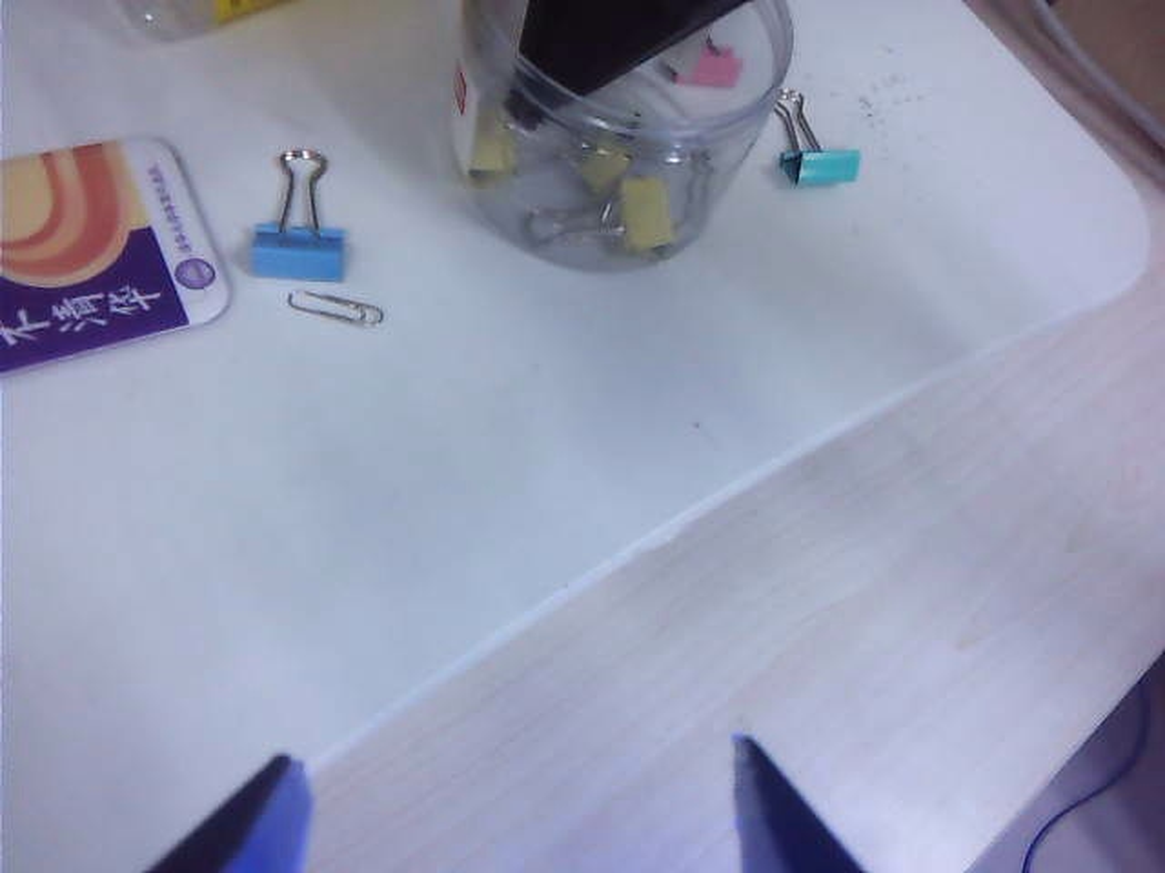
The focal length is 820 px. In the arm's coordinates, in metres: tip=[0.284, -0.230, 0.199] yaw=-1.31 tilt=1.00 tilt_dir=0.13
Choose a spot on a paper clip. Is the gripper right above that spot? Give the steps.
Paper clip: pixel (337, 306)
Where the gripper would land: (437, 834)
Error right in the picture ≈ -0.050 m
Error up in the picture ≈ 0.142 m
Picture right, in the arm's axes = (cos(yaw), sin(yaw)) = (cos(-1.31), sin(-1.31)) = (0.258, -0.966)
Picture up, in the arm's axes = (-sin(yaw), cos(yaw)) = (0.966, 0.258)
Move = error right × picture right + error up × picture up = -0.050 × (0.258, -0.966) + 0.142 × (0.966, 0.258) = (0.124, 0.085) m
Goal = tip + move = (0.284, -0.230) + (0.124, 0.085) = (0.408, -0.145) m
Distance to move = √(0.124² + 0.085²) = 0.150 m
Lined up (within 0.02 m)? 0.150 ≥ 0.02, so no
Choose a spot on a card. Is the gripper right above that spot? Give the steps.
Card: pixel (91, 246)
Where the gripper would land: (437, 834)
Error right in the picture ≈ -0.118 m
Error up in the picture ≈ 0.146 m
Picture right, in the arm's axes = (cos(yaw), sin(yaw)) = (cos(-1.31), sin(-1.31)) = (0.258, -0.966)
Picture up, in the arm's axes = (-sin(yaw), cos(yaw)) = (0.966, 0.258)
Move = error right × picture right + error up × picture up = -0.118 × (0.258, -0.966) + 0.146 × (0.966, 0.258) = (0.111, 0.152) m
Goal = tip + move = (0.284, -0.230) + (0.111, 0.152) = (0.395, -0.078) m
Distance to move = √(0.111² + 0.152²) = 0.188 m
Lined up (within 0.02 m)? 0.188 ≥ 0.02, so no
